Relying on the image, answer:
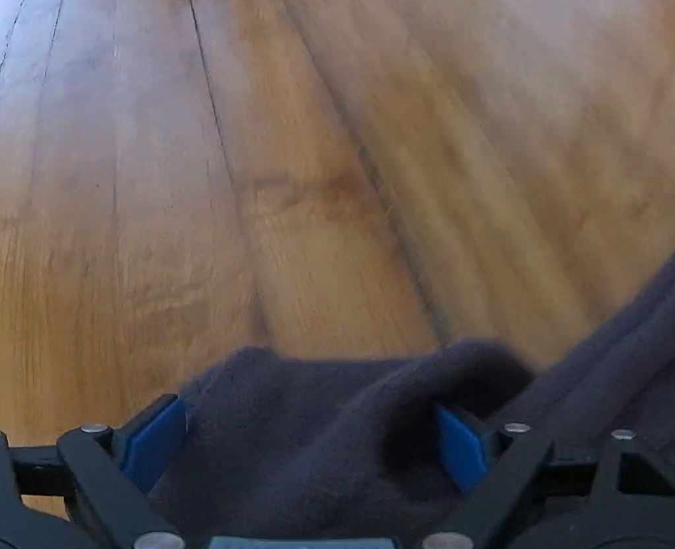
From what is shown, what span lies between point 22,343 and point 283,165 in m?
0.156

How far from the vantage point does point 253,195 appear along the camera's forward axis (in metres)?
0.223

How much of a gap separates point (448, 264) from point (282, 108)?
0.393 ft

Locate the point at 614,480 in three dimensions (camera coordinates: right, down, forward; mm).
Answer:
(49, 35, 71)

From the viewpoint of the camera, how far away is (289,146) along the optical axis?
233 millimetres

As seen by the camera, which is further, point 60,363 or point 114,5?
point 114,5

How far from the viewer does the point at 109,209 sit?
233mm

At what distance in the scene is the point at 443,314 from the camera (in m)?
0.186

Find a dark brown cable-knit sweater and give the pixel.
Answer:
[308,442]

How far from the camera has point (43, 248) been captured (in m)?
0.230

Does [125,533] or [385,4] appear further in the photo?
[385,4]

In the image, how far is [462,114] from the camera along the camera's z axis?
228mm

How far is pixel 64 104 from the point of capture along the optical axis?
0.282m

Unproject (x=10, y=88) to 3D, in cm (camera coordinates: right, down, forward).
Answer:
(-25.7, -15.3, 31.0)

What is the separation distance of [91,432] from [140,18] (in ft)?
1.078

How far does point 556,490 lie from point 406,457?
0.067 meters

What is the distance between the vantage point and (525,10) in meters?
0.260

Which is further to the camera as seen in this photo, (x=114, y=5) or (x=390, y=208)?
(x=114, y=5)
